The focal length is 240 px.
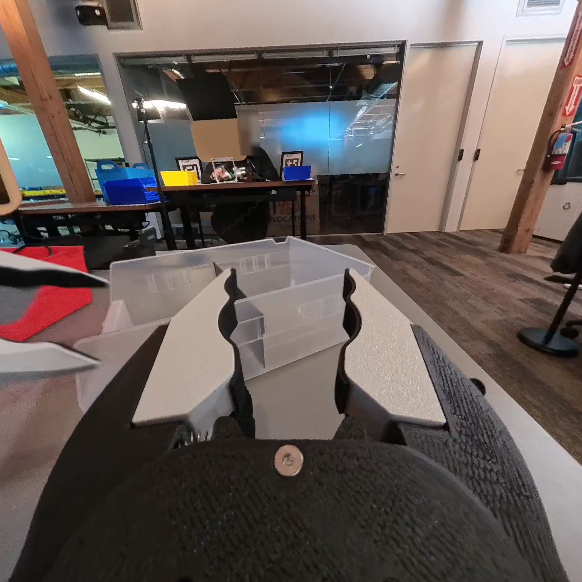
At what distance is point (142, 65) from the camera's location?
325.5 cm

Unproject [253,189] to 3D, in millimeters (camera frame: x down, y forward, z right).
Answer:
(-759, 1822, -282)

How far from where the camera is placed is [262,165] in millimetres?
2261

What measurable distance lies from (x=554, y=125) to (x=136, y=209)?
3789 millimetres

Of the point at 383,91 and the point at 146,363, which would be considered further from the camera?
the point at 383,91

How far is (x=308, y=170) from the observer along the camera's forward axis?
1.939m

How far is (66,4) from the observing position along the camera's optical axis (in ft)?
9.422

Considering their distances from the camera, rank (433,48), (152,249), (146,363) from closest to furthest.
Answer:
(146,363), (152,249), (433,48)

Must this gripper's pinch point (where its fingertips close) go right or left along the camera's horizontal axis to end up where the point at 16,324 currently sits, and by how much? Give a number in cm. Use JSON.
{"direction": "left", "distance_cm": 37.4}

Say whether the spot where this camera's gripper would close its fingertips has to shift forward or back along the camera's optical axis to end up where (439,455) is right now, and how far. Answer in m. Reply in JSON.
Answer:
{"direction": "back", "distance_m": 0.099}

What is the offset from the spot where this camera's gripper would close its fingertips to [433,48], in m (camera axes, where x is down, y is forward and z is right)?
(-3.096, 2.983, 1.824)

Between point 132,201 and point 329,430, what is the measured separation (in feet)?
7.205

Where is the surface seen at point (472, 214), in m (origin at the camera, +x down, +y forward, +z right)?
(-1.237, 3.963, 2.939)

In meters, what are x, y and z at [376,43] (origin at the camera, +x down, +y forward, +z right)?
(-3.115, 3.073, 1.070)

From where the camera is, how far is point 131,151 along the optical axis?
11.523 feet

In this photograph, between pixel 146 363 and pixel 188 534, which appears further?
pixel 146 363

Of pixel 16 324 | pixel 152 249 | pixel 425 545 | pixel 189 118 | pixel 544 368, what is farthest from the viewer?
pixel 189 118

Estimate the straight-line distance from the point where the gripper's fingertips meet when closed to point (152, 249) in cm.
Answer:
68.2

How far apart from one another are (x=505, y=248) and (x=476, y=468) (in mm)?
3813

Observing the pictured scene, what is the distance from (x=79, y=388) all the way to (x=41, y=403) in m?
0.126

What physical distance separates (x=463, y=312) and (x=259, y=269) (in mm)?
1810

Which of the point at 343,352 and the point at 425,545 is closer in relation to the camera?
the point at 425,545

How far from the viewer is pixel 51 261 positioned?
0.375m

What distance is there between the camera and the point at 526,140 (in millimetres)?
3528

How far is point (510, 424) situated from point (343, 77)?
431.8 centimetres

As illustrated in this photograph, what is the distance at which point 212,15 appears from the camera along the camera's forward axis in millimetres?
2946

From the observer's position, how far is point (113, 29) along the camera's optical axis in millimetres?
2975
